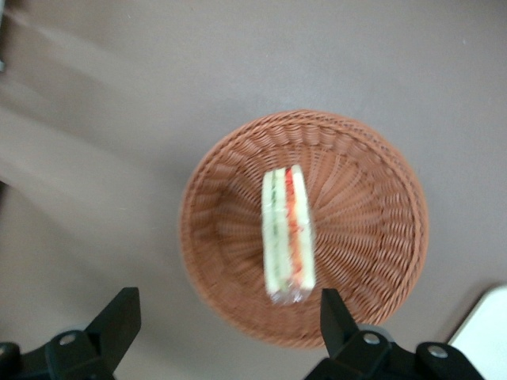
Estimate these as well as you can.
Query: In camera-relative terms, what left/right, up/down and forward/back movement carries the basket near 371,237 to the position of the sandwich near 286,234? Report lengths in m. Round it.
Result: 0.12 left, 0.01 up and 0.08 back
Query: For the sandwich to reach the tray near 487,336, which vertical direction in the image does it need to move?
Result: down
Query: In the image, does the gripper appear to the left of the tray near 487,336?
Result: yes
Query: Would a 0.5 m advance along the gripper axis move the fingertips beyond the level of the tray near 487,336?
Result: yes
